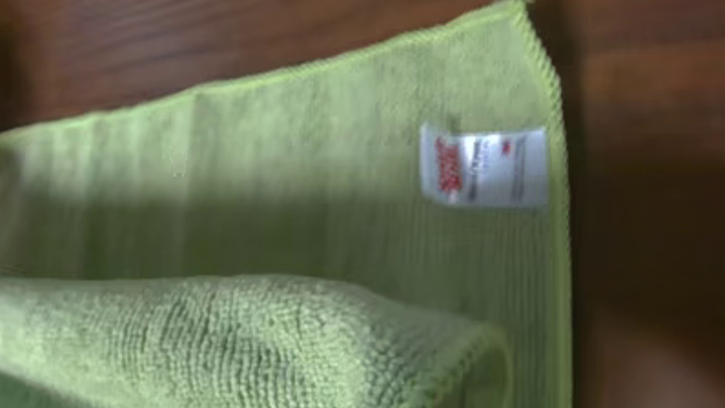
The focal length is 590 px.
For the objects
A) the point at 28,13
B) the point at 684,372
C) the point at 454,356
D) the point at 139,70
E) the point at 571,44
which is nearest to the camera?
the point at 454,356

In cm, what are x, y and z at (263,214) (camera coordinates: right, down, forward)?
(-3.6, 0.4, 21.4)

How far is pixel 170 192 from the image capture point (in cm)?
24.3

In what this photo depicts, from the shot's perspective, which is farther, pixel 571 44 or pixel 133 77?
pixel 133 77

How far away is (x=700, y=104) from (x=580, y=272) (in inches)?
1.98

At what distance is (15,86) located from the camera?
329 millimetres

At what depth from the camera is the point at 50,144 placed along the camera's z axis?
0.299 meters

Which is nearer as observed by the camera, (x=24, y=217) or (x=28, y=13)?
(x=24, y=217)

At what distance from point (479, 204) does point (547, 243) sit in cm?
2.3

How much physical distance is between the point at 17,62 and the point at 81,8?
0.193 feet

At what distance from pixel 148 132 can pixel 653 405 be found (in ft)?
0.710

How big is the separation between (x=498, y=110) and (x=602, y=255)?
2.02 inches

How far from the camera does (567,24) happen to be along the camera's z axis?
0.550ft

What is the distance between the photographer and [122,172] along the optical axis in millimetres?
263

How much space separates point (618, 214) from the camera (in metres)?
0.150

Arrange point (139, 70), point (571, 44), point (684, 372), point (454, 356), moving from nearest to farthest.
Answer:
point (454, 356), point (684, 372), point (571, 44), point (139, 70)

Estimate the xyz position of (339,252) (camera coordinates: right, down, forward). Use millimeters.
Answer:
(-7, 16, 193)

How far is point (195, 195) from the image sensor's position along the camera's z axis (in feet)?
0.769

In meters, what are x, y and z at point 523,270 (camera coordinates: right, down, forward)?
(0.044, 0.018, 0.159)

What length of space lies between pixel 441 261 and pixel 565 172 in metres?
0.043

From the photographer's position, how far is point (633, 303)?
144 millimetres

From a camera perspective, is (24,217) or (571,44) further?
(24,217)

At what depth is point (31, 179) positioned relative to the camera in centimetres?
30.1
